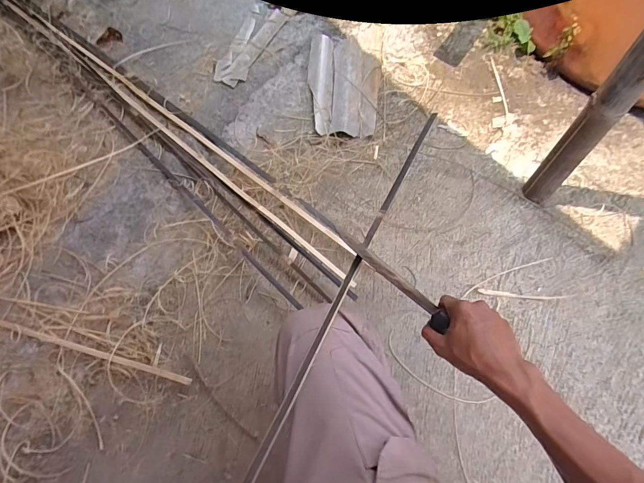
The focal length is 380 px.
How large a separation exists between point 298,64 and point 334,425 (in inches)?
34.72

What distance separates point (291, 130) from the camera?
37.81 inches

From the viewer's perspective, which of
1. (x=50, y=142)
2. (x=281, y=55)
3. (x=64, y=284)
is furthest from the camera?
(x=281, y=55)

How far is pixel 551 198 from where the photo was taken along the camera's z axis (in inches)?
34.48

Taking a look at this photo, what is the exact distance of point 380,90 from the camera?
1.02m

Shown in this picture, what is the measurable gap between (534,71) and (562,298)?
0.63 meters

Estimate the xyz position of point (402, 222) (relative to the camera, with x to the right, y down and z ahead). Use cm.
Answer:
(18.3, -4.2, 86.7)

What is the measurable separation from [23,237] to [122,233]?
0.17m

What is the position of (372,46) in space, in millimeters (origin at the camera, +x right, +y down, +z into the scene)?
(138, -528, 1037)

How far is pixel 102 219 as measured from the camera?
810mm

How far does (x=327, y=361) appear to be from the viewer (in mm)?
475

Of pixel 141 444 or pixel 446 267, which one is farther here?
pixel 446 267

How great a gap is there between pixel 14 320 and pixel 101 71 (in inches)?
24.65

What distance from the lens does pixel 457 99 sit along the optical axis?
1.01 meters

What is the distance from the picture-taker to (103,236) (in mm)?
799

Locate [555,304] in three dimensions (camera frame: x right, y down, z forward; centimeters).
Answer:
(48.1, 13.0, 78.8)

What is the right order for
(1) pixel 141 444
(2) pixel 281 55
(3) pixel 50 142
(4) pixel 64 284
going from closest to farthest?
(1) pixel 141 444
(4) pixel 64 284
(3) pixel 50 142
(2) pixel 281 55

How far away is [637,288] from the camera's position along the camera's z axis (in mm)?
800

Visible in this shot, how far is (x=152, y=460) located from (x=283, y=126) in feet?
2.49

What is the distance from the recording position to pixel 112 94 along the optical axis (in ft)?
3.08

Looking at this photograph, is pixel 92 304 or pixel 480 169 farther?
pixel 480 169

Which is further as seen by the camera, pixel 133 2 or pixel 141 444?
pixel 133 2

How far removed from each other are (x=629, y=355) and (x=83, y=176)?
1.18 metres
